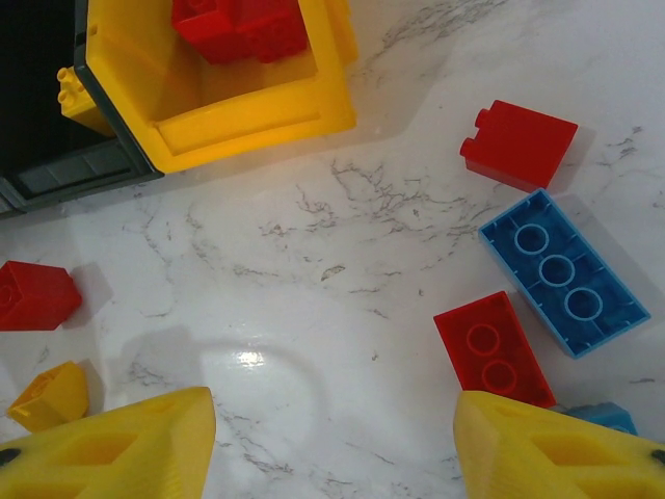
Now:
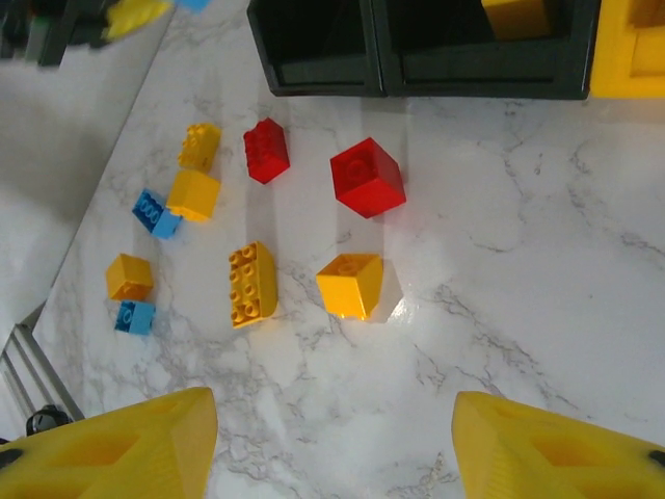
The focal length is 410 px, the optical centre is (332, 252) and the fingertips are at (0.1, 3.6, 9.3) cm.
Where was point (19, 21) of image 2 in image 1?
out of view
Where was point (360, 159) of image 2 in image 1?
[6, 284]
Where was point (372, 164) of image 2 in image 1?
[15, 285]
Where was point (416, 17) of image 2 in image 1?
[12, 139]
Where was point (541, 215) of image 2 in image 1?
[182, 273]
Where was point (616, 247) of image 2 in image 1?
[233, 280]
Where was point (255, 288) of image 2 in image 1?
out of view
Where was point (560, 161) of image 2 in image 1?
[181, 224]
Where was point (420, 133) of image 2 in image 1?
[79, 232]
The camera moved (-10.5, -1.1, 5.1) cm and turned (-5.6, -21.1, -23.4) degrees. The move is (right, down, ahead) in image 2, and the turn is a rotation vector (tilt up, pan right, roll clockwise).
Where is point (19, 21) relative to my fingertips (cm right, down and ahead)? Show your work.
In image 1: out of view, so can't triangulate
Estimated depth ≈ 15.7 cm
Right of the camera = (x − centre x) × depth / focal length = (19 − 332) × 15.7 / 410 = -12.0 cm
Down from the camera = (y − centre y) × depth / focal length = (21 − 252) × 15.7 / 410 = -8.8 cm
From the fingertips = (right, down, depth) − fingertips = (-12.0, -8.8, 15.7) − (0.1, 3.6, 9.3) = (-12.1, -12.4, 6.4) cm
Is that point where the fingertips would close? no
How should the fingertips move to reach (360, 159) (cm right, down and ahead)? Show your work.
In image 1: (6, 284)
Lens distortion: small
With the camera's turn undone = (6, 284) rotated by (5.6, 21.1, 23.4) degrees = (217, 160)
Parallax in x = 217 − 360 = -143 px
Pixels from centre = 217 − 332 = -115 px
Depth = (focal length × move right − pixels from centre × move ahead) / parallax = (410 × (-10.5) − (-115) × 5.1) / (-143) = (-4305 − (-586.5)) / (-143) = -3718.5 / (-143) = 26.0 cm
Right of the camera = (x − centre x) × depth / focal length = (360 − 332) × 26.0 / 410 = 1.8 cm
Down from the camera = (y − centre y) × depth / focal length = (159 − 252) × 26.0 / 410 = -5.9 cm
From the fingertips = (right, down, depth) − fingertips = (1.8, -5.9, 26.0) − (0.1, 3.6, 9.3) = (1.7, -9.5, 16.7) cm
Is that point where the fingertips would close? no
